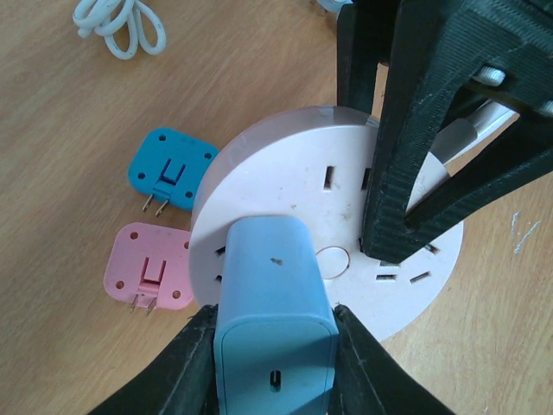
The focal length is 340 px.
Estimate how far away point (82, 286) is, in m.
0.25
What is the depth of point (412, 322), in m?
0.27
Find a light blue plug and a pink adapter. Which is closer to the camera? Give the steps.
Light blue plug: at (275, 343), depth ~ 7.3 cm
Pink adapter: at (147, 271), depth ~ 24.1 cm
Compare the depths: 7.3 < 24.1
Closer: light blue plug
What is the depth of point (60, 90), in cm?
29.2
